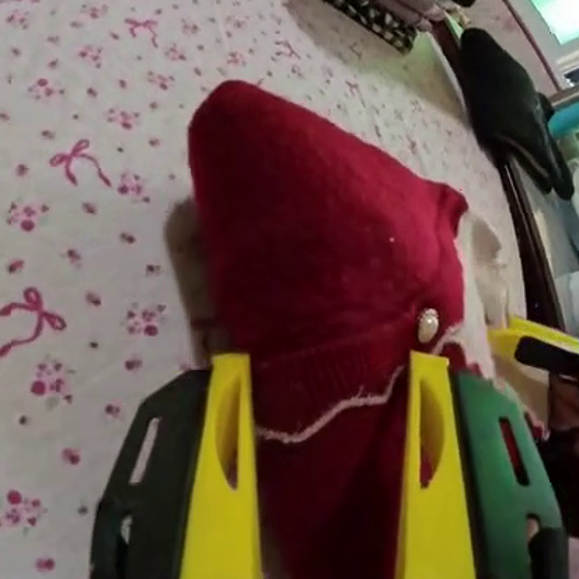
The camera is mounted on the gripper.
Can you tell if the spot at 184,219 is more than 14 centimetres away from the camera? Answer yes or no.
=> Yes.
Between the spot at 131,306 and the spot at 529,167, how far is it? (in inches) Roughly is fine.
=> ~36 inches.
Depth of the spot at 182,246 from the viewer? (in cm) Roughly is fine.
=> ~25 centimetres.
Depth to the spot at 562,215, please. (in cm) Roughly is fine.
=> ~98 centimetres.
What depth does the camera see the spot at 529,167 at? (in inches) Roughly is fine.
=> ~32 inches.
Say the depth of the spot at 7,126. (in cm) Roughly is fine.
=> ~19 centimetres.
